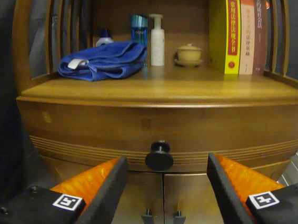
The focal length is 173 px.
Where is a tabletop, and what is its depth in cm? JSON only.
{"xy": [164, 90], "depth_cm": 27.5}
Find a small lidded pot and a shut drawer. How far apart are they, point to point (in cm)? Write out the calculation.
Small lidded pot: pixel (189, 54), depth: about 48.5 cm
Shut drawer: pixel (164, 129), depth: about 24.8 cm
Gap across the image: about 20.0 cm
Depth gap = 48.5 - 24.8 = 23.7 cm
Straight-line distance = sqrt(gap across the image^2 + depth gap^2) = sqrt(20.0^2 + 23.7^2) = 31.0 cm
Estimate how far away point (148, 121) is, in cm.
24.4
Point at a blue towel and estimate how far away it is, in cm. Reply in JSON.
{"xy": [104, 61], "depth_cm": 33.8}
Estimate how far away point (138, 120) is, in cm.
24.3
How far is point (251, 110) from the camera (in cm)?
23.6
